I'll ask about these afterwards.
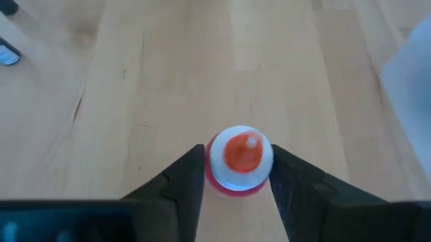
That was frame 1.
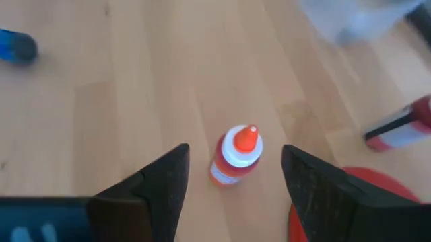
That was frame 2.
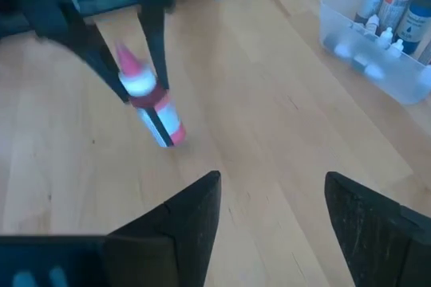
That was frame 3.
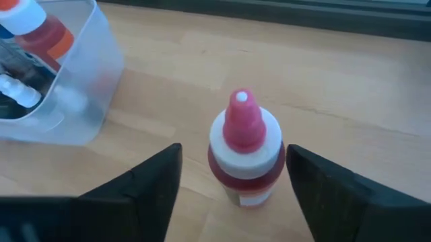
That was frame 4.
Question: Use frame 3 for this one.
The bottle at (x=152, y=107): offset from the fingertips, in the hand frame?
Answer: 10.1 centimetres to the left, 0.3 centimetres up and 13.4 centimetres forward, relative to the hand.

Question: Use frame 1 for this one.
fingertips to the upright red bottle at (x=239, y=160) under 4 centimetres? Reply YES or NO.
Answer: YES.

